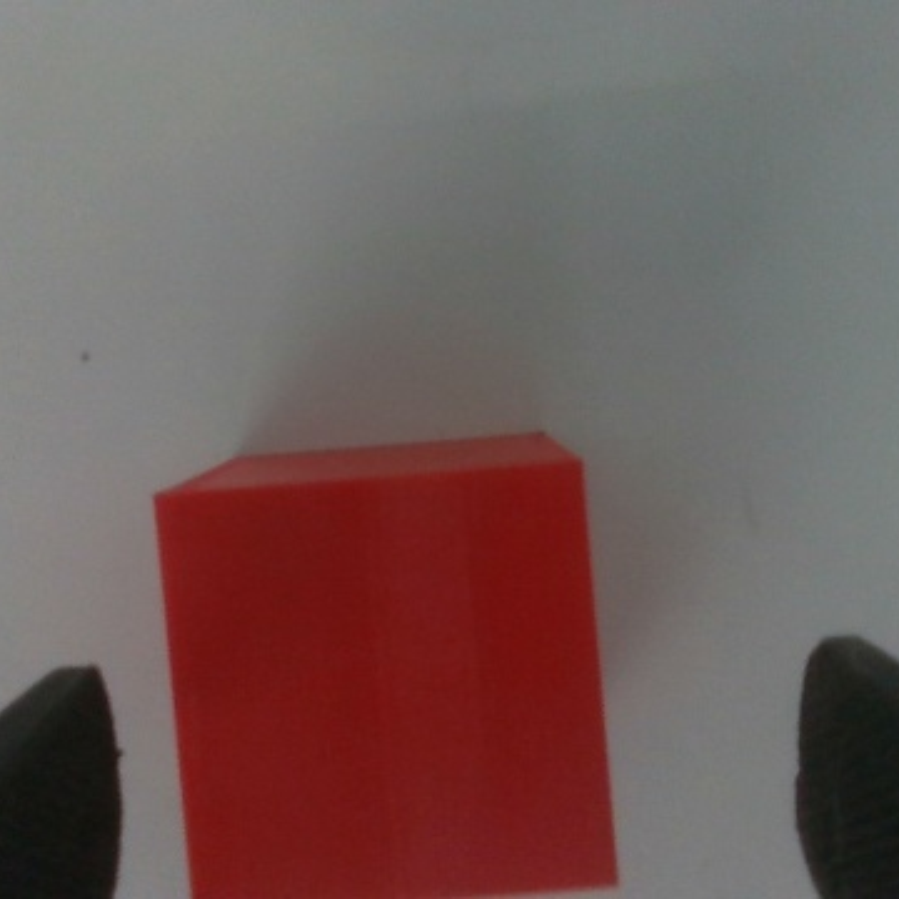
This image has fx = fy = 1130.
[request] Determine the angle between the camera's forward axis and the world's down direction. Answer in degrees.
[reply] 3 deg
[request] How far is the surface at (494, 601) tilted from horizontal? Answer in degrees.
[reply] 5 deg
